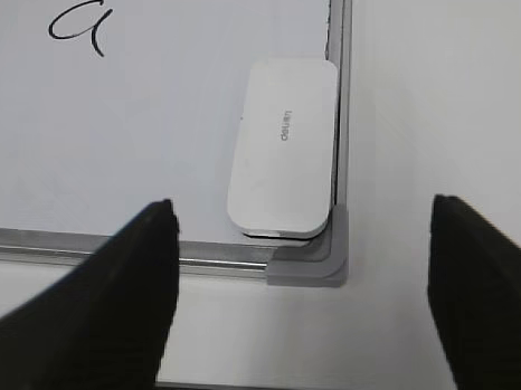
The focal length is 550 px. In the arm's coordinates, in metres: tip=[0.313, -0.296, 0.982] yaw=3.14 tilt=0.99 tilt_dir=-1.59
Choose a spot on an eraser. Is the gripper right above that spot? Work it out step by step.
Eraser: at (283, 149)
Going straight down, the gripper lands at: (289, 377)
Offset right in the picture ≈ -0.003 m
Offset up in the picture ≈ 0.129 m
Picture right, in the arm's axes = (cos(yaw), sin(yaw)) = (cos(3.14), sin(3.14)) = (-1.000, 0.002)
Picture up, in the arm's axes = (-sin(yaw), cos(yaw)) = (-0.002, -1.000)
Move = offset right × picture right + offset up × picture up = -0.003 × (-1.000, 0.002) + 0.129 × (-0.002, -1.000) = (0.003, -0.129) m
Goal = tip + move = (0.313, -0.296) + (0.003, -0.129) = (0.316, -0.425) m
Distance to move = √(0.003² + (-0.129)²) = 0.129 m
Lined up (within 0.02 m)? 0.129 ≥ 0.02, so no
